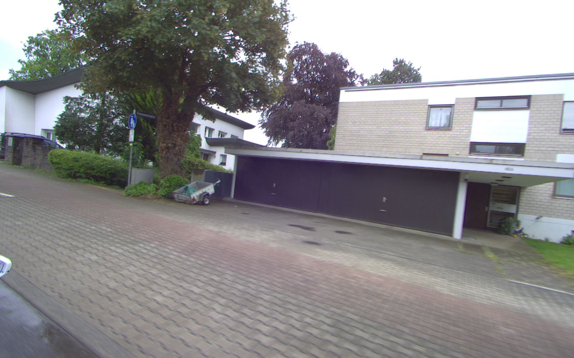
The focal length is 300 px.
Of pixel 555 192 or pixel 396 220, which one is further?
pixel 555 192

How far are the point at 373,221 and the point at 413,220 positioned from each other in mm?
1444

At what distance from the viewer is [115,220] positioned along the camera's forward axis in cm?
666

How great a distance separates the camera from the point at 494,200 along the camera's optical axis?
52.9 feet

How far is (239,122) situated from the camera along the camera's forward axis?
121 ft

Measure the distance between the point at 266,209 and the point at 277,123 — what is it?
2307cm

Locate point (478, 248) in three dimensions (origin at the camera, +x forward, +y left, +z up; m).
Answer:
(8.83, -5.69, -1.78)

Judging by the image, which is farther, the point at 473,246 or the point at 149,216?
the point at 473,246

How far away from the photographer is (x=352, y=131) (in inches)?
707

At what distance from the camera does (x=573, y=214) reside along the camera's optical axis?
41.9 ft

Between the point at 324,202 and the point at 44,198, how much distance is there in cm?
953

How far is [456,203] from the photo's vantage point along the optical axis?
1022 centimetres

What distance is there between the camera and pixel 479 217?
14.5m

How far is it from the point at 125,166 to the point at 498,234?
18098 millimetres

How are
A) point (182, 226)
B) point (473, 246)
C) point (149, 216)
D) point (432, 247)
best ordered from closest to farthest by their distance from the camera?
point (182, 226) < point (149, 216) < point (432, 247) < point (473, 246)

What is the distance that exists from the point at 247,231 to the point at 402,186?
21.9 feet

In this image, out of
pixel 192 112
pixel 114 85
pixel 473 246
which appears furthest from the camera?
pixel 114 85

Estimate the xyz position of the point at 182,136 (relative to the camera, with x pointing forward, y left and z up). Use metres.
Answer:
(12.60, 4.51, 2.09)

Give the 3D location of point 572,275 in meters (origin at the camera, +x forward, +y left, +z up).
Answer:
(6.60, -6.36, -1.92)

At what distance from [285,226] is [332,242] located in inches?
69.1

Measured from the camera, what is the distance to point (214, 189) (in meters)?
12.0

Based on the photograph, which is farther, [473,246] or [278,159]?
[278,159]

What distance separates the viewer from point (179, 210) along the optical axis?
930 cm
